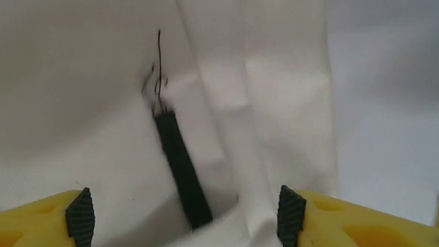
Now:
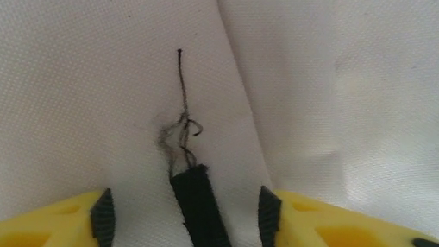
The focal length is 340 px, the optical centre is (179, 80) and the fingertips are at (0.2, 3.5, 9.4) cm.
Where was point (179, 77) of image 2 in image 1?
[158, 47]
